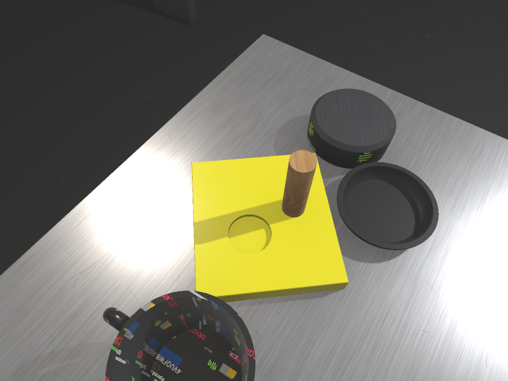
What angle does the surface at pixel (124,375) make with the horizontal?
approx. 89 deg
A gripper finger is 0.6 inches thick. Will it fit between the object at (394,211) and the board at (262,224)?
no
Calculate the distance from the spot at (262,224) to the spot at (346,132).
approx. 4.8 inches
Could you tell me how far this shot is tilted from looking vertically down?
approx. 32 deg
